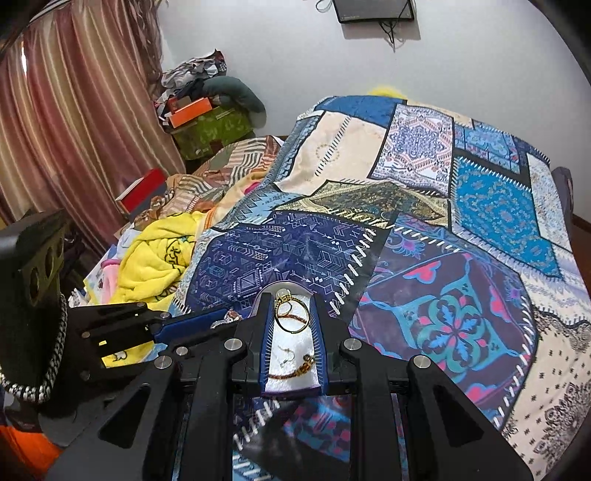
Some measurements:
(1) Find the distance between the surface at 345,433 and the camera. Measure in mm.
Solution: 128
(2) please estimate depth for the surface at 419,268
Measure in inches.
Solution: 7.3
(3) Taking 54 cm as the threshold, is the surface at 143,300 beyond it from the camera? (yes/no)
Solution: no
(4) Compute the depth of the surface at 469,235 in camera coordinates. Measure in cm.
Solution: 23.5
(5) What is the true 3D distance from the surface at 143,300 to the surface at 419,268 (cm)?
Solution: 46.0
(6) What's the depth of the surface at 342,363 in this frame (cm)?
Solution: 7.2
